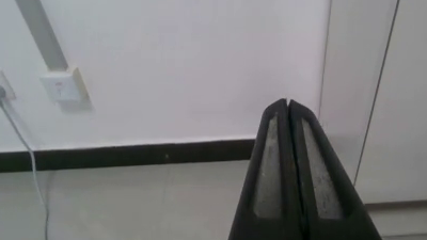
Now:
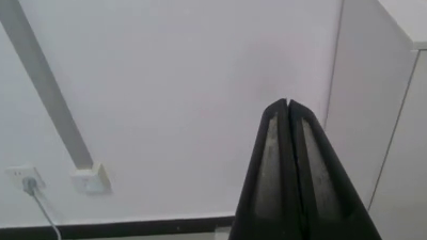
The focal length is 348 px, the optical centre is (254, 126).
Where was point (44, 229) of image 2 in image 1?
[18, 156]
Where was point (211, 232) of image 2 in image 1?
[203, 162]
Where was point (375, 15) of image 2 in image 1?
out of view
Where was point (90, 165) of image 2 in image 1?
[64, 68]
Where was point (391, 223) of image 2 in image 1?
[407, 81]
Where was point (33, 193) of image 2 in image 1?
[2, 104]
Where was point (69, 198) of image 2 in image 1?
[44, 115]
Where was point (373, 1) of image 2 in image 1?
out of view
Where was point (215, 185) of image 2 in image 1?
[205, 98]
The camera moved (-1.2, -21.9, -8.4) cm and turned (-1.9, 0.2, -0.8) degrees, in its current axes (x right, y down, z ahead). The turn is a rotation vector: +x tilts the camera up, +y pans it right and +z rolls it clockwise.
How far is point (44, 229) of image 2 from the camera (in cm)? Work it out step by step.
In image 1: (18, 156)
Lens distortion: small
Corrected for the turn = (18, 156) rotated by (1.9, -0.2, 0.8) degrees = (16, 141)
Disparity in y = 141 − 229 = -88 px
Pixels from centre = 141 − 126 = 15 px
Depth = (focal length × move down − pixels from centre × move ahead) ÷ disparity = (348 × (-21.9) − 15 × (-8.4)) ÷ (-88) = (-7621.2 − (-126)) ÷ (-88) = -7495.2 ÷ (-88) = 85.2 cm
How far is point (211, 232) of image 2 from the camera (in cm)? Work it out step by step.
In image 1: (203, 162)
Lens distortion: small
Corrected for the turn = (203, 162) rotated by (1.9, -0.2, 0.8) degrees = (201, 150)
Disparity in y = 150 − 232 = -82 px
Pixels from centre = 150 − 126 = 24 px
Depth = (focal length × move down − pixels from centre × move ahead) ÷ disparity = (348 × (-21.9) − 24 × (-8.4)) ÷ (-82) = (-7621.2 − (-201.6)) ÷ (-82) = -7419.6 ÷ (-82) = 90.5 cm
